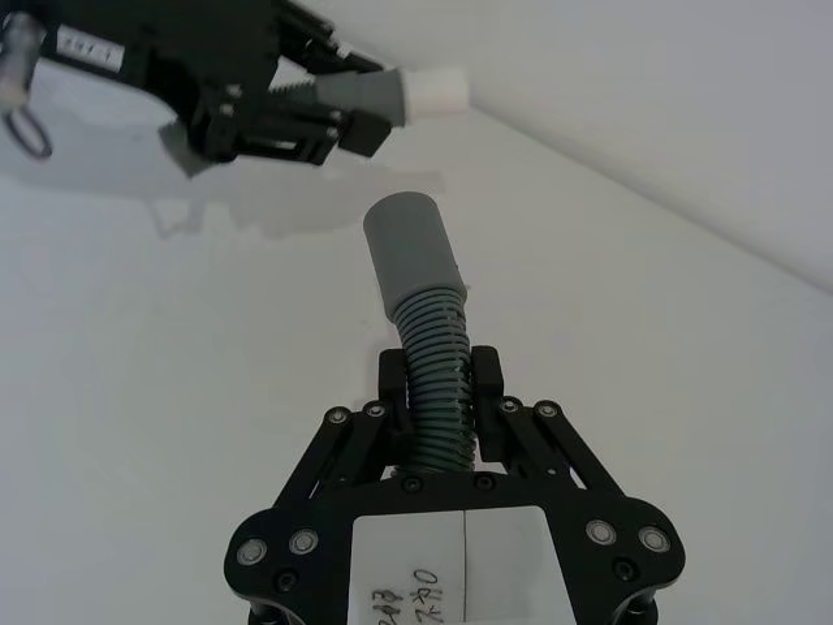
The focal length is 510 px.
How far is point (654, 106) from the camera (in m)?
0.30
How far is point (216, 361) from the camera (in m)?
0.23
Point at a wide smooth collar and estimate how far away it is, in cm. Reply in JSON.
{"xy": [410, 248], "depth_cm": 16.8}
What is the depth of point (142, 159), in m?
0.30
